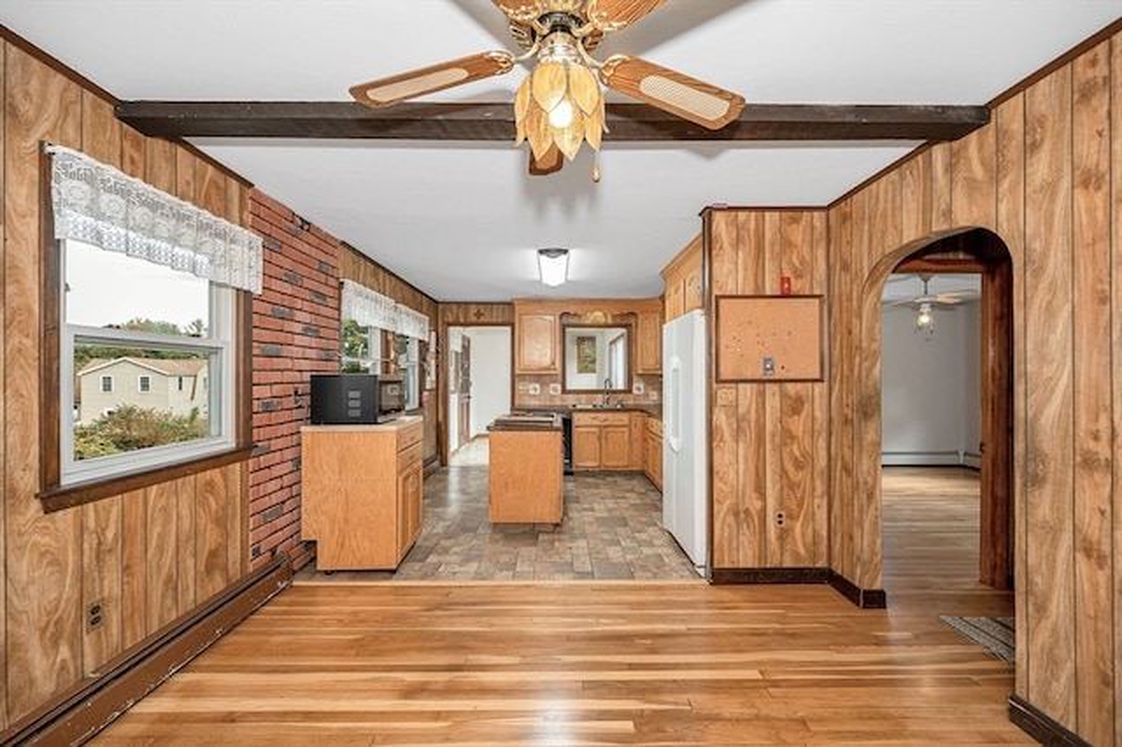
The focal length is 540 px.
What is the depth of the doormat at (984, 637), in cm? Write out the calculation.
Endpoints: (940, 616), (1014, 664)
Real size: about 45.4 cm
Size in the image = sqrt((1014 - 940)^2 + (664 - 616)^2) = 88 px
Distance = focal length * real size / size in the image = 540 * 45.4 / 88 = 278.6 cm
